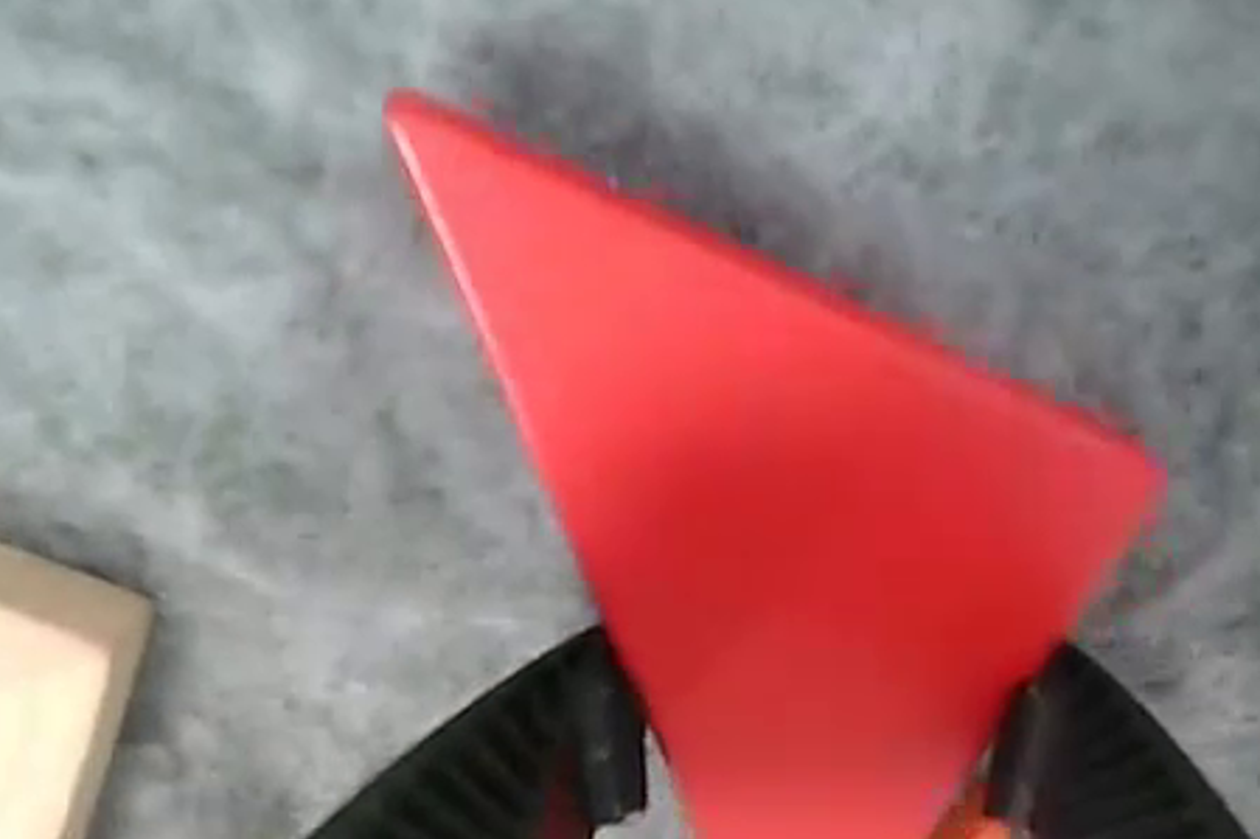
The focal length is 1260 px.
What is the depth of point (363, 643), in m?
0.12
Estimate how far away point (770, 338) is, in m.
0.10
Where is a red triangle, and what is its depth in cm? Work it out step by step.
Location: (767, 498)
Opposite edges: (578, 560), (1002, 376)
Size in pixels = √((1002 - 578)² + (560 - 376)²) = 462 px
True size ≈ 3.9 cm
Distance = focal length · true size / size in pixels = 1260 · 3.9 / 462 = 10.6 cm
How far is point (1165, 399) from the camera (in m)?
0.11
